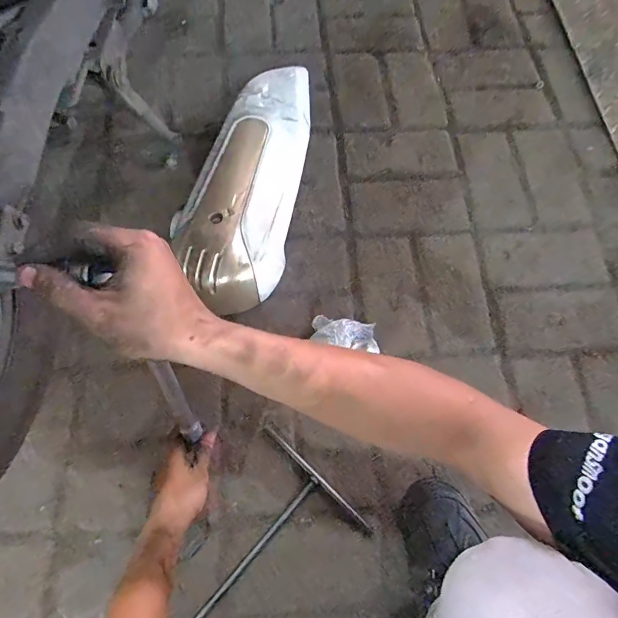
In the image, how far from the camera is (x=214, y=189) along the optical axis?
0.620 m

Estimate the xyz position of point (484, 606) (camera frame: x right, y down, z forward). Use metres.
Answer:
(0.086, 0.146, 0.194)

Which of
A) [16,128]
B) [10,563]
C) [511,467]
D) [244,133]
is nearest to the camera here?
[511,467]

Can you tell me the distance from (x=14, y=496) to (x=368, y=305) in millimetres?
555

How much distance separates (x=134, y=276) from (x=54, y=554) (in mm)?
479

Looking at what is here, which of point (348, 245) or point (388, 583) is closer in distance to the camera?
point (388, 583)

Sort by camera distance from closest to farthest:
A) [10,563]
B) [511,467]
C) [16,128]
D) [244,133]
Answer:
[511,467], [16,128], [10,563], [244,133]

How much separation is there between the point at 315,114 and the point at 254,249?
34.3 centimetres

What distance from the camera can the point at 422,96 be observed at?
77.1 cm

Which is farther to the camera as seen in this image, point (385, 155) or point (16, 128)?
point (385, 155)

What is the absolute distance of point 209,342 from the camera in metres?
0.256

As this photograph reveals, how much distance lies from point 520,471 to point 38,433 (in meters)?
0.584

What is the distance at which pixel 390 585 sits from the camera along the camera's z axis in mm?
504

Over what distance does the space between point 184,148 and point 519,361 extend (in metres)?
0.672

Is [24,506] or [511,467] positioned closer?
[511,467]

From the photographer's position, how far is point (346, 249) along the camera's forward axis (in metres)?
0.658

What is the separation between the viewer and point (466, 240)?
0.659 meters

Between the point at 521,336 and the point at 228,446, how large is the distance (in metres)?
0.472

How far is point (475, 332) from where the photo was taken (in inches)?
24.31

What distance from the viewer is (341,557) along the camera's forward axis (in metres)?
0.519

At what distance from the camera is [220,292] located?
22.82 inches

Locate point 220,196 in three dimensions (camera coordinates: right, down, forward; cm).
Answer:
(-13.7, -17.4, 61.1)

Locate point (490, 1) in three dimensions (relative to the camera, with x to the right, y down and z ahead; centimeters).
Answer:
(38.3, -64.9, 83.7)
